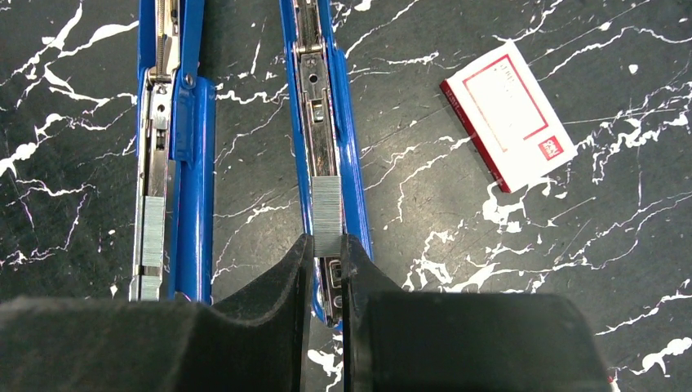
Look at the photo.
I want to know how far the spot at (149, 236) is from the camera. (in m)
0.177 meters
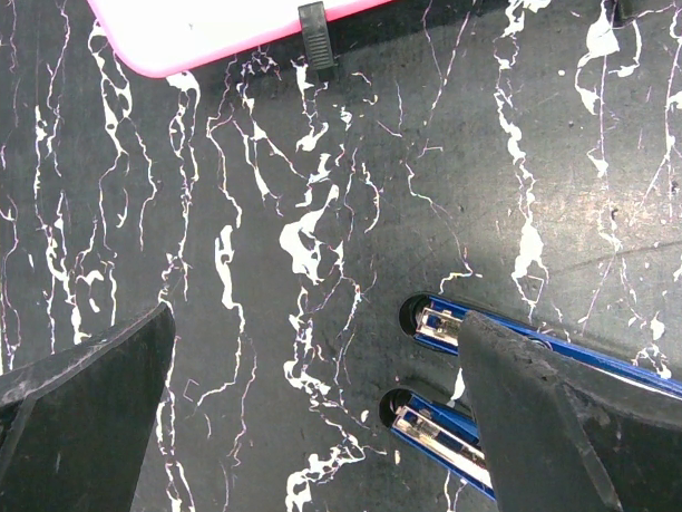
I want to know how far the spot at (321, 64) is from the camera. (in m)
0.242 meters
